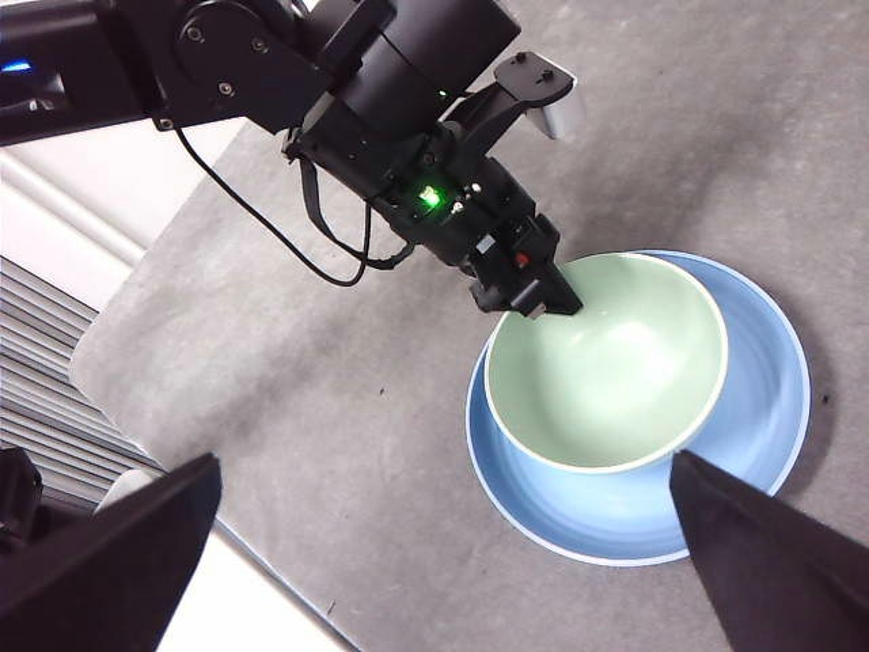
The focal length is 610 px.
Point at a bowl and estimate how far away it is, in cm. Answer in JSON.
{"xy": [604, 360], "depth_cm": 39.8}
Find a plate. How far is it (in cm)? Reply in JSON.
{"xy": [761, 448], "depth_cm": 32.6}
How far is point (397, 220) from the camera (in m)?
0.32
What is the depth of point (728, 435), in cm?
34.1
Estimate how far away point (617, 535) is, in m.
0.34
